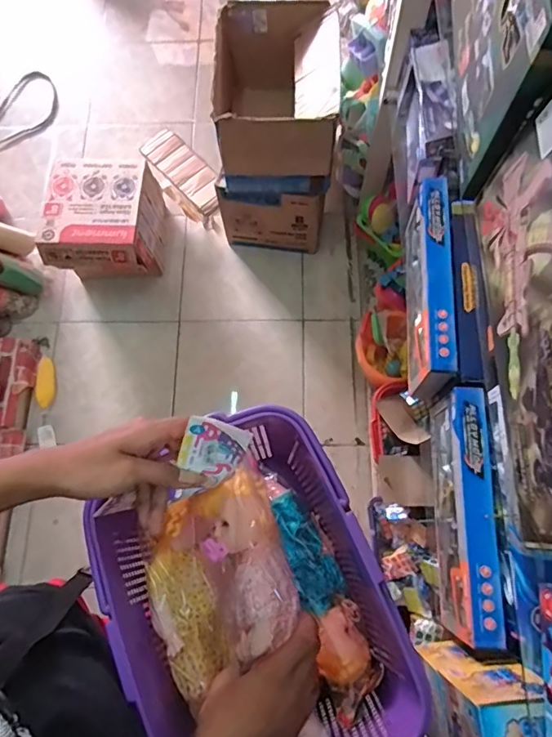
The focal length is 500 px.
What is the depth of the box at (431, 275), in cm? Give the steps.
Opposite edges: (428, 179), (433, 397)
Real size ~ 38.2 cm
Size in the image = sqrt((433 - 428)**2 + (397 - 179)**2) = 218 px
Distance = focal length * real size / size in the image = 500 * 38.2 / 218 = 87.6 cm
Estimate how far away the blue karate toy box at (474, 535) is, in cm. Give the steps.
Opposite edges: (453, 388), (475, 651)
Real size ~ 40.6 cm
Size in the image = sqrt((475 - 453)**2 + (651 - 388)**2) = 264 px
Distance = focal length * real size / size in the image = 500 * 40.6 / 264 = 76.9 cm
